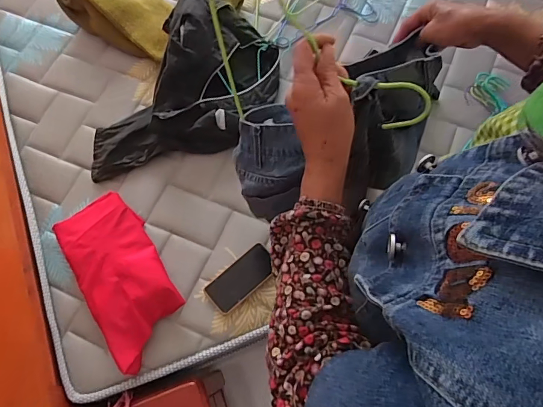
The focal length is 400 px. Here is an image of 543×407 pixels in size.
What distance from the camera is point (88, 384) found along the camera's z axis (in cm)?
81.3

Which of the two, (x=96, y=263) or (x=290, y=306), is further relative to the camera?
(x=96, y=263)

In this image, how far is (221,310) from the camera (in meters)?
0.839

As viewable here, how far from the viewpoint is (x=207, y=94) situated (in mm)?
957

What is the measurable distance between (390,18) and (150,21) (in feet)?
2.118

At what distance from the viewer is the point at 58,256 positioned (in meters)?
0.894

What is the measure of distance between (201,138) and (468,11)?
0.596 m

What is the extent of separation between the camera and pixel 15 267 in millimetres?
806

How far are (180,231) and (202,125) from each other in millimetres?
247

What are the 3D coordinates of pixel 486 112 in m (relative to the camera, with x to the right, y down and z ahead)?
(0.537, -0.226, 1.010)

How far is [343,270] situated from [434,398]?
23.1 cm

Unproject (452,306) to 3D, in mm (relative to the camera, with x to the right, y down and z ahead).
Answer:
(79, 45, 176)

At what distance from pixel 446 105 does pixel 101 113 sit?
0.876 meters

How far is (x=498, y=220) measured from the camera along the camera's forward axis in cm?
17.2

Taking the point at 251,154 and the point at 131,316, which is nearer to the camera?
the point at 251,154

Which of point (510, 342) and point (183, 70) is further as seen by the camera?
point (183, 70)

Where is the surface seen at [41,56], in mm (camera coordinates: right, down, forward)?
(-609, -390, 1072)

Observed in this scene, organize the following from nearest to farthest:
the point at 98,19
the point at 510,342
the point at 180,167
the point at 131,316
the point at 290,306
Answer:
the point at 510,342
the point at 290,306
the point at 131,316
the point at 180,167
the point at 98,19

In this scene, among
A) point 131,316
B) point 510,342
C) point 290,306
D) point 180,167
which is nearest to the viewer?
point 510,342

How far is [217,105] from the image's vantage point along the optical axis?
3.130 feet

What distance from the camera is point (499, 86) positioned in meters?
1.034

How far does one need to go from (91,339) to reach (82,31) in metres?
0.799

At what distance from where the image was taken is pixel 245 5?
112.7cm
